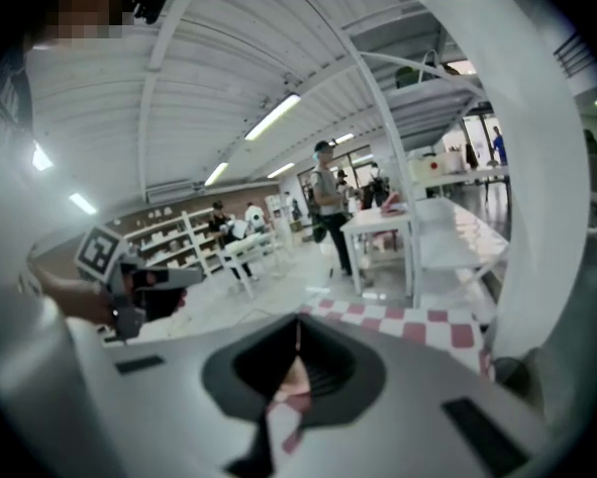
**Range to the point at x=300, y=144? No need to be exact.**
4.0 m

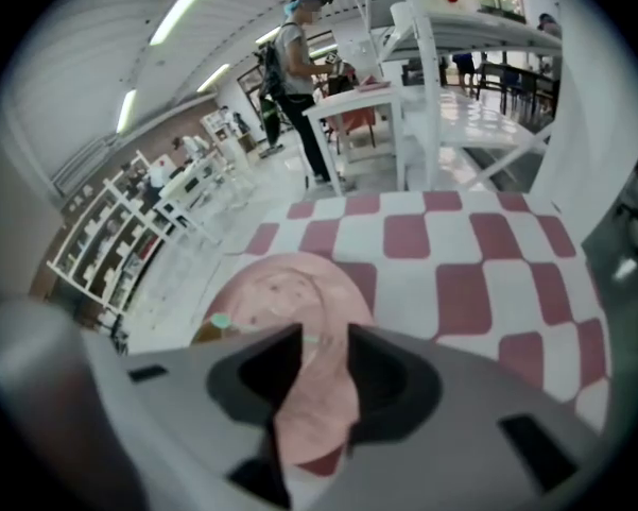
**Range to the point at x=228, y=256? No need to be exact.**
1.5 m

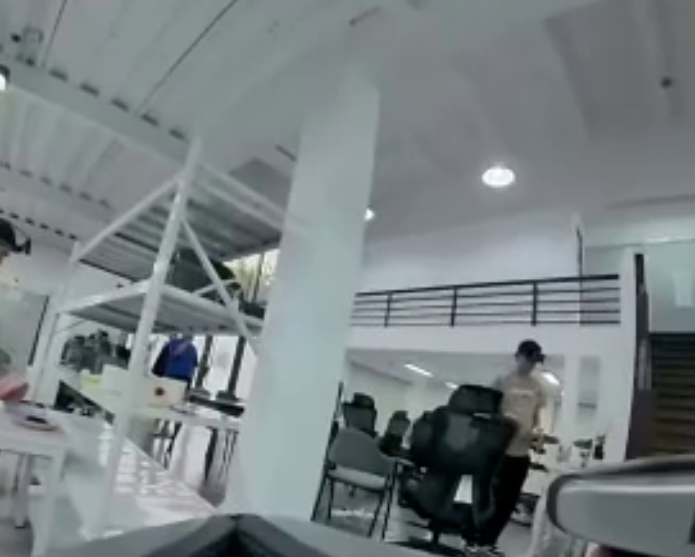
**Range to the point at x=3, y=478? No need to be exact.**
1.9 m

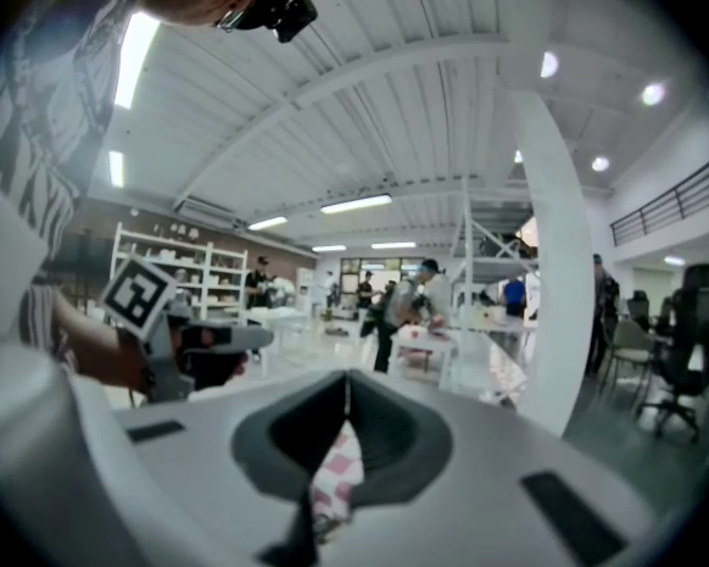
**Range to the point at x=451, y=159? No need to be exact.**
1.9 m

